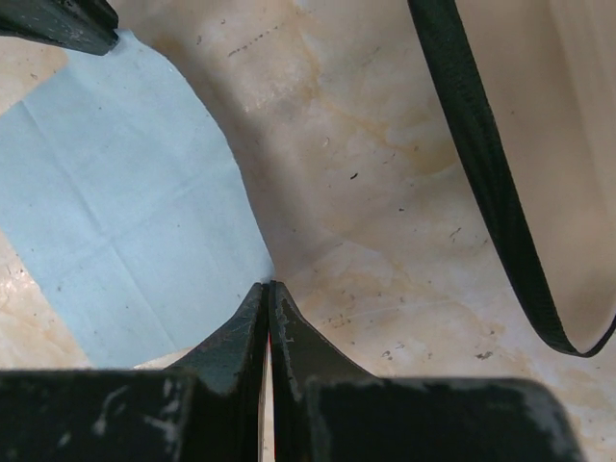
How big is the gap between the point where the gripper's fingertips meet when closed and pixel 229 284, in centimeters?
4.2

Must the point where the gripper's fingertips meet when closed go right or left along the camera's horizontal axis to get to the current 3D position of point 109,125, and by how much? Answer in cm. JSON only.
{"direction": "left", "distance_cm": 7.2}

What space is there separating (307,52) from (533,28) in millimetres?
77

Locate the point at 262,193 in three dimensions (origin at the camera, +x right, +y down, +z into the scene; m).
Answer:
(-0.020, -0.016, 0.175)

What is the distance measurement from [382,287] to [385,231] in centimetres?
2.5

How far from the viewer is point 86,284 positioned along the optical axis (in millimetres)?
199

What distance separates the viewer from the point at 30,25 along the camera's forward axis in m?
0.118

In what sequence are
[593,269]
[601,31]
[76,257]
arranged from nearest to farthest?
[601,31]
[593,269]
[76,257]

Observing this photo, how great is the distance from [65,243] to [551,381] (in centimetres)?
22.9

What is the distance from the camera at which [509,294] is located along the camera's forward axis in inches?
6.79

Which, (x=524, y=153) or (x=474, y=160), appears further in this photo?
(x=524, y=153)

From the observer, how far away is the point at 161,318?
198mm

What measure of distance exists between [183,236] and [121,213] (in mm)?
31

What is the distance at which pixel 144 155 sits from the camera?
0.573ft

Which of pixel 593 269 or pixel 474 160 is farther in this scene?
pixel 593 269

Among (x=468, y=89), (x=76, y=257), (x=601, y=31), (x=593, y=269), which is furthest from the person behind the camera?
(x=76, y=257)

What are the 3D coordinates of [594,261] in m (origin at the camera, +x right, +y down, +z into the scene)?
(0.108, 0.012, 0.164)

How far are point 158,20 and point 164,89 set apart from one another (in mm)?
27

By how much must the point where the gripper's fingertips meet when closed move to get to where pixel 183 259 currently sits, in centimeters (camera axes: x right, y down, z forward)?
(-4.3, -0.9, 3.8)

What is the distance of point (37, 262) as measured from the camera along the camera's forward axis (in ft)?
0.654

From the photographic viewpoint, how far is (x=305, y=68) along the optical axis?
158mm

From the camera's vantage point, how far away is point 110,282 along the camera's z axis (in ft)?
0.644

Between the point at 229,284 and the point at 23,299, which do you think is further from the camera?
the point at 23,299

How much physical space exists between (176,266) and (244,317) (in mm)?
93

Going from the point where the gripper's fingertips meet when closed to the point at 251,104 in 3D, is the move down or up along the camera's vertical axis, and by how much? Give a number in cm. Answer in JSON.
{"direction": "up", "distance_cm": 7.2}

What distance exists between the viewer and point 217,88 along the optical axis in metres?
0.164

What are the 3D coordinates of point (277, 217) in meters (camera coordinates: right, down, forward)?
(-0.013, -0.006, 0.176)
